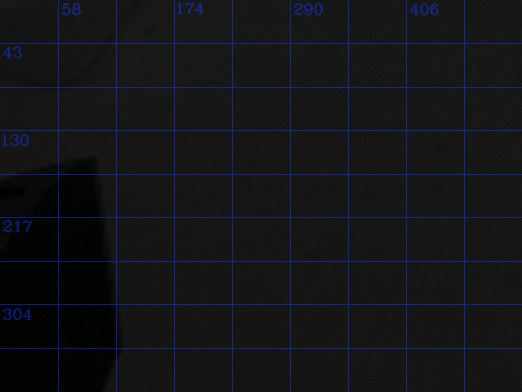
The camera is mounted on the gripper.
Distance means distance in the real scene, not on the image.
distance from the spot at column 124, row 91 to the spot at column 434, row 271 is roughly 4 inches
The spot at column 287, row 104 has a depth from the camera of 9 inches.
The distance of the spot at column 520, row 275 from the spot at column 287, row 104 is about 3 inches.
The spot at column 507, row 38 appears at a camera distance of 9 inches.
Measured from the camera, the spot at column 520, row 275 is 8 inches away.
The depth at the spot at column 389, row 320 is 8 inches.
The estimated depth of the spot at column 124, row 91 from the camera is 9 inches.
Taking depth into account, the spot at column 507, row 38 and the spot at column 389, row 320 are 3 inches apart.
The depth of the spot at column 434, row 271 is 8 inches.
